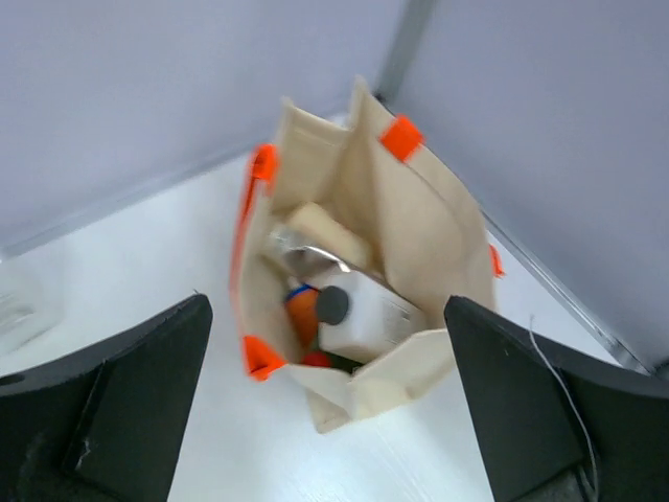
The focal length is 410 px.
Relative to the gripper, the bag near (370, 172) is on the right.
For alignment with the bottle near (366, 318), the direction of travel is right.
